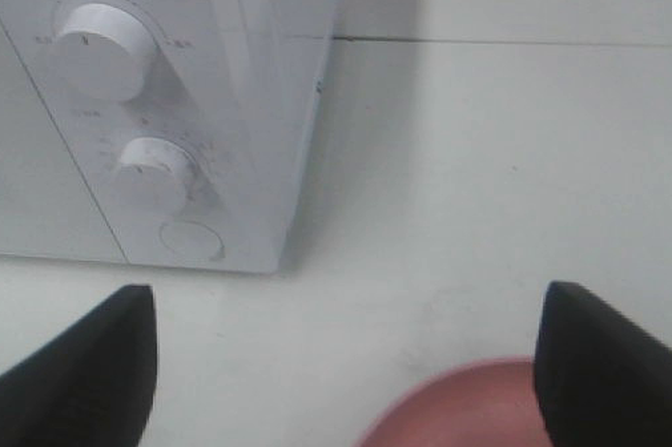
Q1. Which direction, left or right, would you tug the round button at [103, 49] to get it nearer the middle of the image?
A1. right

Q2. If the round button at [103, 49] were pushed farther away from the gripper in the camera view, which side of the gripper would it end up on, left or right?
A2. left

